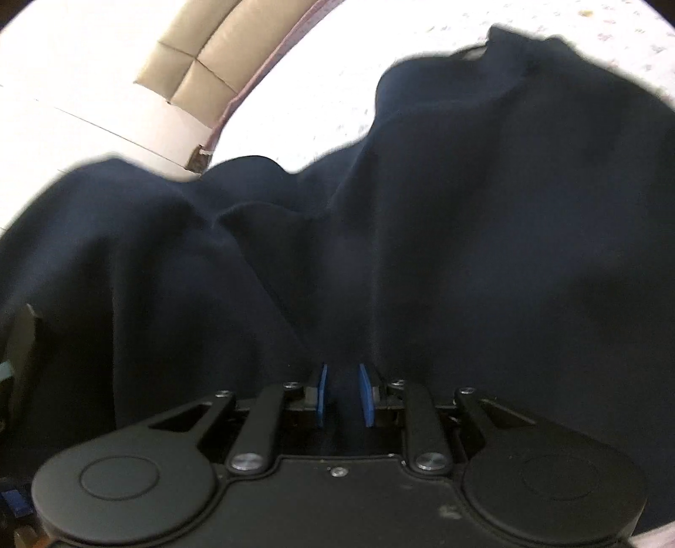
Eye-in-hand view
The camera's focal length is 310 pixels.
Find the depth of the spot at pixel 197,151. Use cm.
170.1 centimetres

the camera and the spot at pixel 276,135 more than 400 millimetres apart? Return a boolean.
true

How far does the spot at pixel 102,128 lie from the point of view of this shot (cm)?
140.9 centimetres

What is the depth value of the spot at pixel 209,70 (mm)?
1159 millimetres

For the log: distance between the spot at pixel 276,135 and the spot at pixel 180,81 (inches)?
43.0 inches

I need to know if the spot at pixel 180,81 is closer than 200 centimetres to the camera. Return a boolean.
true

